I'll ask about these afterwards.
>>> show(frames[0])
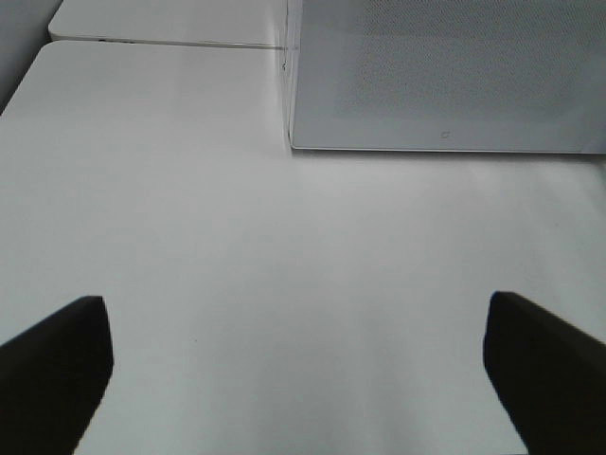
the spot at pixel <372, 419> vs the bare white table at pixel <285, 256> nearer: the spot at pixel <372, 419>
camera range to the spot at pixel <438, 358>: 323 millimetres
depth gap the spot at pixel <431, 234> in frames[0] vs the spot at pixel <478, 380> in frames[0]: 85 millimetres
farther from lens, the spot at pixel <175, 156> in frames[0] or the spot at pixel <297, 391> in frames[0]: the spot at pixel <175, 156> in frames[0]
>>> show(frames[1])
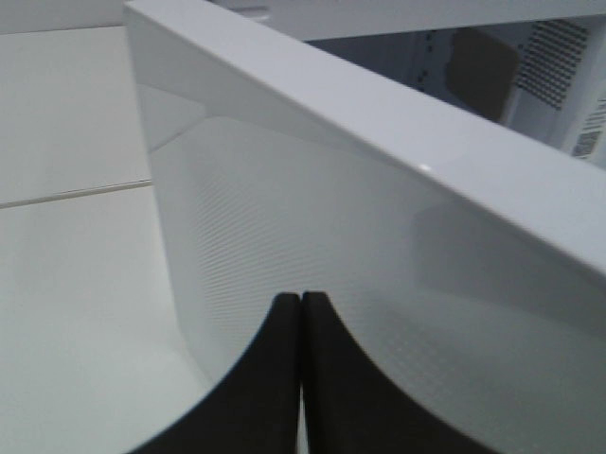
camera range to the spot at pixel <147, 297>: 375 millimetres
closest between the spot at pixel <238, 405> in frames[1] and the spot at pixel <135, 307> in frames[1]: the spot at pixel <238, 405> in frames[1]
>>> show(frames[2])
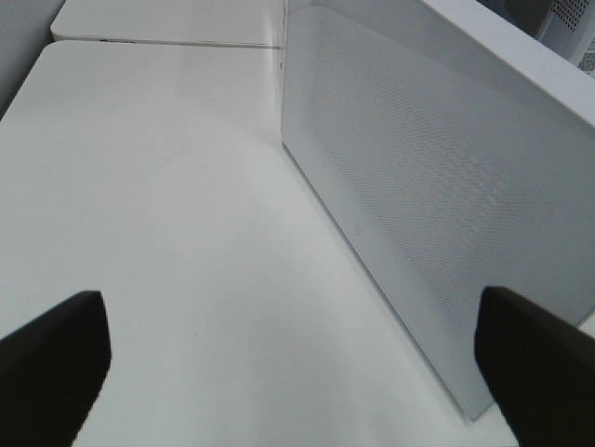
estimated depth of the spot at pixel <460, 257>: 254 millimetres
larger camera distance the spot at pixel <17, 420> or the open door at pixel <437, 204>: the open door at pixel <437, 204>
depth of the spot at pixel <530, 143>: 189 millimetres
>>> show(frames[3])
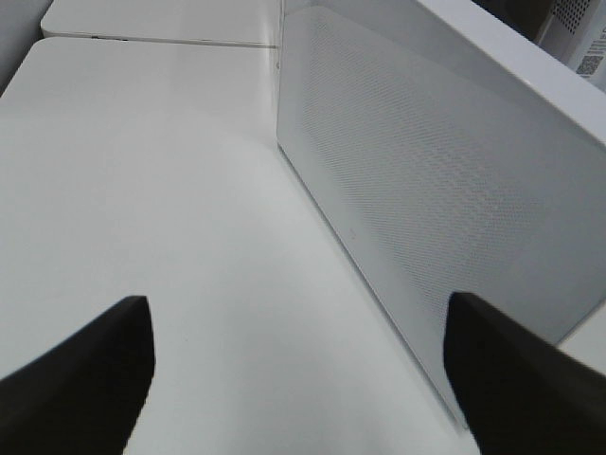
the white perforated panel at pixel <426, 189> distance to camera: 296 millimetres
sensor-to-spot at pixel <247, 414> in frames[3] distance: 336 millimetres
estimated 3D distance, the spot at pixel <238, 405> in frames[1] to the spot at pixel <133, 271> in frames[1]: 353 millimetres
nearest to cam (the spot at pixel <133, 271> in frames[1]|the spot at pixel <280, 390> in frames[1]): the spot at pixel <280, 390> in frames[1]
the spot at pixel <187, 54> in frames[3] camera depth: 643 millimetres
